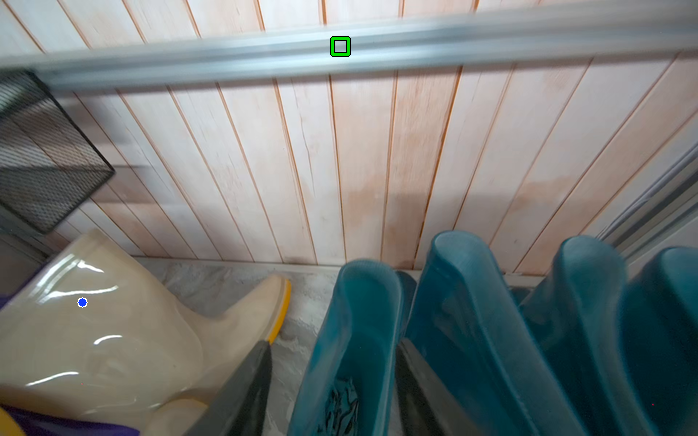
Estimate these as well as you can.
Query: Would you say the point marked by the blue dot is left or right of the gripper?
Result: left
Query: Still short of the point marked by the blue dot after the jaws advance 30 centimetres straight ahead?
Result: No
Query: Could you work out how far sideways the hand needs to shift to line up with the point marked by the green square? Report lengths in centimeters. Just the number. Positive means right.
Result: 0.3
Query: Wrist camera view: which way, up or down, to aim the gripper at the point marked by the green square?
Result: up
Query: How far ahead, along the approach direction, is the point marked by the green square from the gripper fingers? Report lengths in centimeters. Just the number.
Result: 22.5
